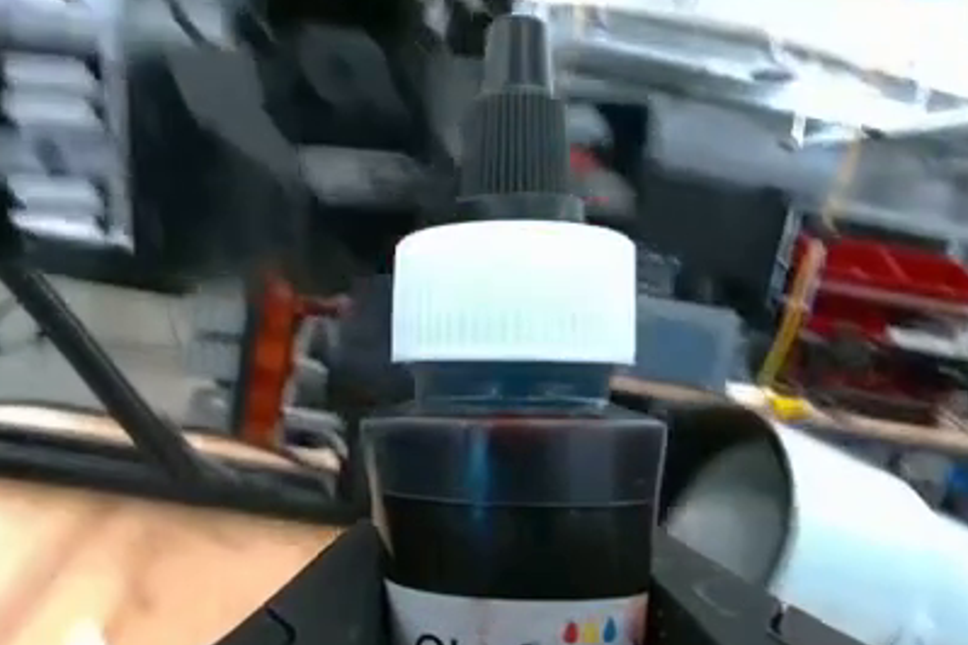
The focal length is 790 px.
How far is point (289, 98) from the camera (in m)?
0.206
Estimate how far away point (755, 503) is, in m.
0.330
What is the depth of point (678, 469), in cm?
37.2
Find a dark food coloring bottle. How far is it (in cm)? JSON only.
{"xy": [515, 469], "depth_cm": 7.7}
